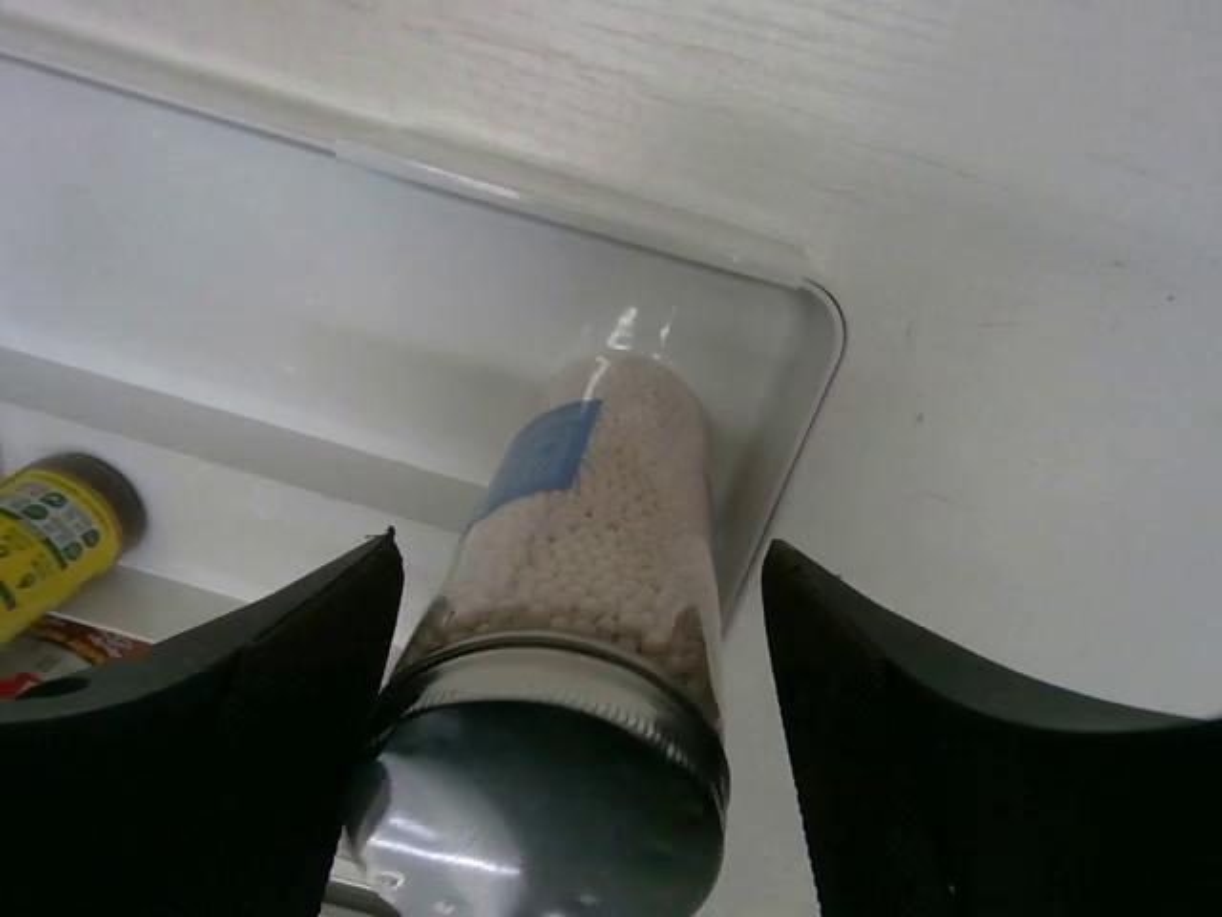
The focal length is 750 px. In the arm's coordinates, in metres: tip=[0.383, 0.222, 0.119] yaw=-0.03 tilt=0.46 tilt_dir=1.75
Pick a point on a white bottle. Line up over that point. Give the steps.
White bottle: at (592, 516)
Spot straight below the gripper: (579, 553)
Error right in the image ≈ 0.003 m
Error up in the image ≈ 0.009 m
Image right, in the arm's axes = (cos(yaw), sin(yaw)) = (cos(-0.03), sin(-0.03)) = (1.000, -0.030)
Image up, in the arm's axes = (-sin(yaw), cos(yaw)) = (0.030, 1.000)
Move = error right * image right + error up * image up = 0.003 * (1.000, -0.030) + 0.009 * (0.030, 1.000) = (0.003, 0.009) m
Goal = tip + move = (0.383, 0.222) + (0.003, 0.009) = (0.386, 0.231) m
Length of the move = sqrt(0.003^2 + 0.009^2) = 0.009 m
Lined up before the move (within 0.02 m)? 0.009 < 0.02, so yes
